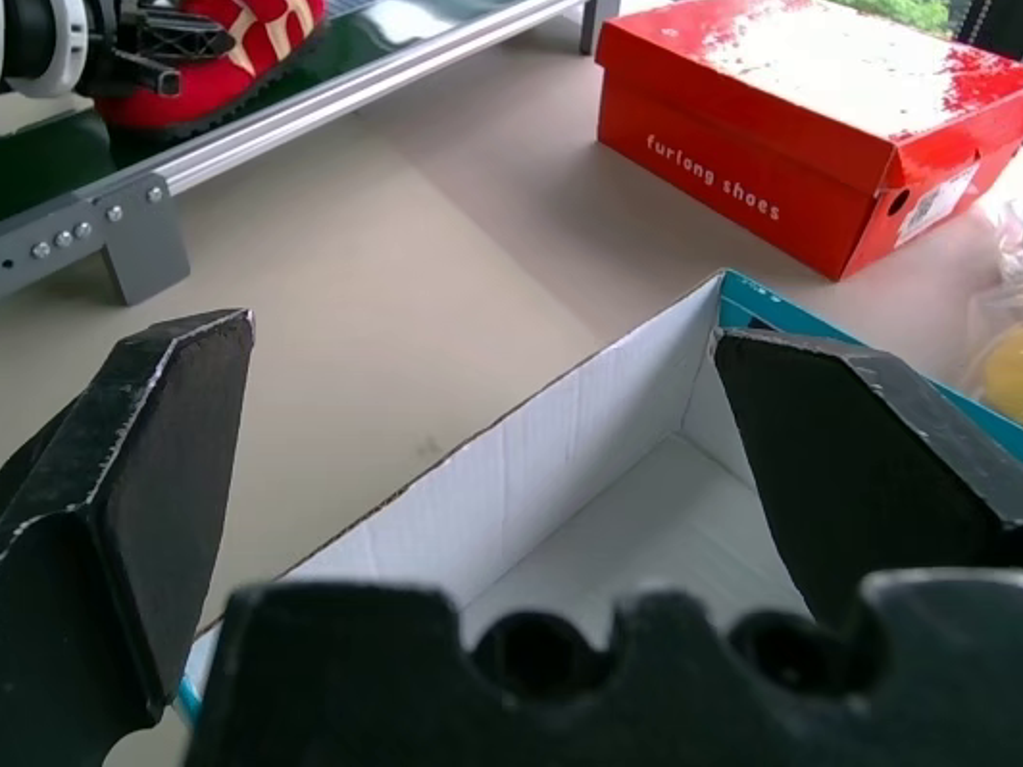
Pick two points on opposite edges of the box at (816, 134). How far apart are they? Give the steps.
True size ≈ 23.5 cm
Edges: (600, 65), (986, 190)
Size in pixels = √((986 - 600)² + (190 - 65)²) = 406 px
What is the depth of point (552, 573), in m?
0.278
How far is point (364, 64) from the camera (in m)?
0.477
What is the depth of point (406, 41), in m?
0.503
